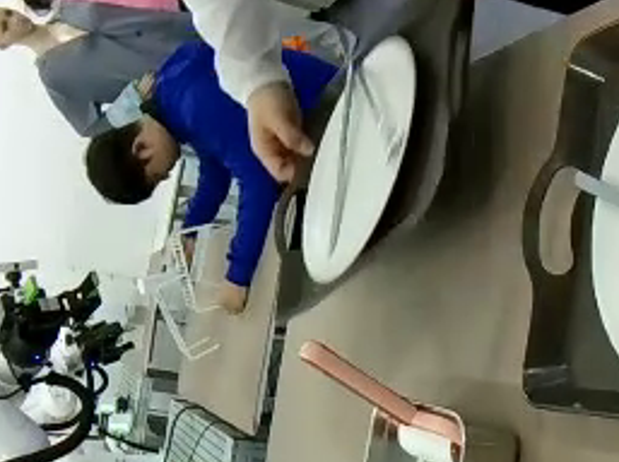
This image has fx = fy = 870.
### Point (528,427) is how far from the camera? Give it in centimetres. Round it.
64

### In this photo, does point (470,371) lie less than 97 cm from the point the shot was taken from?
Yes.

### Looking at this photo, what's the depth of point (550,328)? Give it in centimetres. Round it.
62

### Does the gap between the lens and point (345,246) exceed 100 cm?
No.

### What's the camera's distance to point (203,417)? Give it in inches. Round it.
103

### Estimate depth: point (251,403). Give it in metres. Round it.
2.19

